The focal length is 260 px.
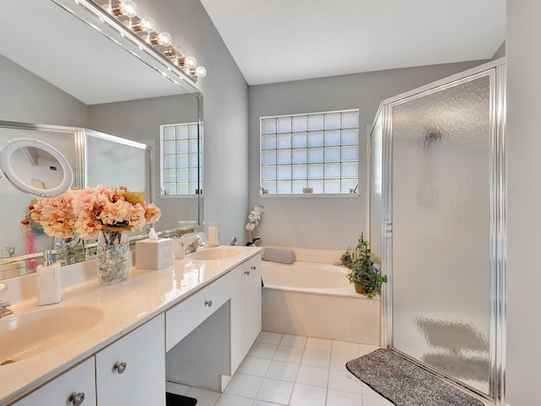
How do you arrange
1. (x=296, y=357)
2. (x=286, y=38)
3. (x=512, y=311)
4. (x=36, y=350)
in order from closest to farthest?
(x=36, y=350)
(x=512, y=311)
(x=296, y=357)
(x=286, y=38)

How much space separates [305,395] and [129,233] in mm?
1423

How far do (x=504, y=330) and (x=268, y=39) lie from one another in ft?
9.35

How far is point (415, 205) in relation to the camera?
1.83 meters

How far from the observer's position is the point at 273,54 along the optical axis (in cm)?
270

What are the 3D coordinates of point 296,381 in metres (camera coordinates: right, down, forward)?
(0.17, 1.16, 1.68)

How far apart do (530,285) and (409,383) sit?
95cm

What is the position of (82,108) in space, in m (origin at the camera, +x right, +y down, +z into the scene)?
(-0.86, -0.43, 1.20)

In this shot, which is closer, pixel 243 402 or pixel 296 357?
pixel 243 402

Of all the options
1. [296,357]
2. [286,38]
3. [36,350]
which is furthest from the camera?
[286,38]

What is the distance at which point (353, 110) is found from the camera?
2970 mm

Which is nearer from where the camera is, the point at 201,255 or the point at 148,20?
the point at 148,20

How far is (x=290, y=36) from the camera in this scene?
2.43 m

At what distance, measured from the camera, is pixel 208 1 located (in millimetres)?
2171

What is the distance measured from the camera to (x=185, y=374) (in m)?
1.67

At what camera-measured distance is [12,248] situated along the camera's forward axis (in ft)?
3.17

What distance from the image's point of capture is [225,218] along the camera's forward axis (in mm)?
2632

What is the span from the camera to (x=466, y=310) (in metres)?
1.58

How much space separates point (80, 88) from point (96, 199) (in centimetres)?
55

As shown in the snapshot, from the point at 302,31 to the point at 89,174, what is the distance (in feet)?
7.11

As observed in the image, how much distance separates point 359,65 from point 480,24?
1035mm

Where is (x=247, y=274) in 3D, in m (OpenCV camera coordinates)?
(-0.16, 0.48, 1.77)

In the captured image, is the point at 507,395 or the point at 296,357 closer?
the point at 507,395
